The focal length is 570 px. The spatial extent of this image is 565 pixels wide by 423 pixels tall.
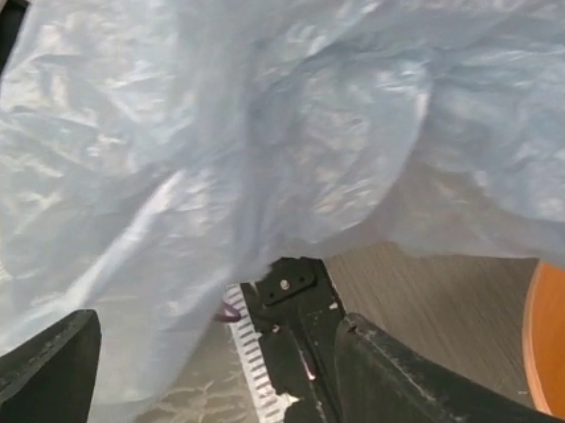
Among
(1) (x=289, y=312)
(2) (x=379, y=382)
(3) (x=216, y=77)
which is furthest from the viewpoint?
(1) (x=289, y=312)

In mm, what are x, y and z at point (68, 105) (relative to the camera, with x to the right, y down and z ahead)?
(-63, -31, 164)

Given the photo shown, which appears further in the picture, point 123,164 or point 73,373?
point 123,164

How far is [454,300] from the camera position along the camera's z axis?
0.594 m

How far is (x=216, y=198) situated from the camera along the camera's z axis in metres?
0.163

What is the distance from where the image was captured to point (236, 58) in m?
0.165

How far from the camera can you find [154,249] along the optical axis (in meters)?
0.162

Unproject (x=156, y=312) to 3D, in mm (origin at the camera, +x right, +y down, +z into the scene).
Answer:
(-38, 31, 170)

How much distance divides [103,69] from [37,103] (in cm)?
2.3

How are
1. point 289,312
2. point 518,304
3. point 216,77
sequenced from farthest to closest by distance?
point 289,312
point 518,304
point 216,77

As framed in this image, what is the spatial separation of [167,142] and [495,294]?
0.498 metres

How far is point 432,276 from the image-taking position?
0.615 metres

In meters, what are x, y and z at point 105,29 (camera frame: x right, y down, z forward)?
(-0.051, -0.052, 0.163)

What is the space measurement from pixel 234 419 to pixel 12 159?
514mm

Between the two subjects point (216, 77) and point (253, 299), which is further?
point (253, 299)

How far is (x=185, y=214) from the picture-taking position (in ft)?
0.530

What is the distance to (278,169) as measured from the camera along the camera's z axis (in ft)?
0.615

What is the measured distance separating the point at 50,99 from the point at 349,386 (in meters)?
0.116

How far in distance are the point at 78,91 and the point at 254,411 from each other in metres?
0.517

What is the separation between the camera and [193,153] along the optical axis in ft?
0.524

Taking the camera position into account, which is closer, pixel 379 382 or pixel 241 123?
pixel 379 382

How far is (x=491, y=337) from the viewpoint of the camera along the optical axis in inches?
22.15
